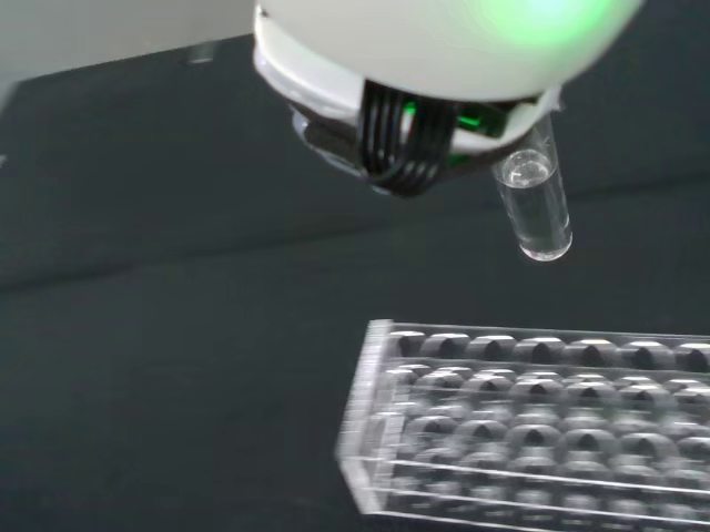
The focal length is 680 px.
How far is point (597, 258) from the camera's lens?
0.455 metres

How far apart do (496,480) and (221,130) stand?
420 mm

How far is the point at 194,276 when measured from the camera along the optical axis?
0.525 m

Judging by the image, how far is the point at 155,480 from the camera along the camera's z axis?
41.9 cm

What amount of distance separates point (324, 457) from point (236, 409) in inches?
2.80

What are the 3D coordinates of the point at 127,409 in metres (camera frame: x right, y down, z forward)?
(-0.155, 0.096, 0.458)

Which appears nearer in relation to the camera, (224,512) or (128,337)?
(224,512)

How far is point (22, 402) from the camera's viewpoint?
480 mm

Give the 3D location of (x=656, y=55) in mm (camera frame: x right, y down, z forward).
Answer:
(250, -178, 574)

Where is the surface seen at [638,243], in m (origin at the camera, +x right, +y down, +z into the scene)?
(0.187, -0.016, 0.456)

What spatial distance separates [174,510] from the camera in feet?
1.324

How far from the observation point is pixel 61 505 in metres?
0.421

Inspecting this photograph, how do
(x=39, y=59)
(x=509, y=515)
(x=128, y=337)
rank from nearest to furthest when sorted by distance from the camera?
(x=509, y=515)
(x=128, y=337)
(x=39, y=59)

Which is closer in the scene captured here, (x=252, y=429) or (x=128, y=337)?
(x=252, y=429)

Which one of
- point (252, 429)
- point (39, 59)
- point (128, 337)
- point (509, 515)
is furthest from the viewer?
point (39, 59)

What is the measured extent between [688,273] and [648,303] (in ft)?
0.114

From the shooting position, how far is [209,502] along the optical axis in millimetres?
402

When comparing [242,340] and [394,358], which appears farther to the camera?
[242,340]

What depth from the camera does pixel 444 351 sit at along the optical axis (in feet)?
1.404

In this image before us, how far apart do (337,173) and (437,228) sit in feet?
0.367

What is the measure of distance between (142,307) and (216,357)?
8.6 centimetres

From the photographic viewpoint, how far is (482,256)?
0.478 metres

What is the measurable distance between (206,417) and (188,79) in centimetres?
41.1
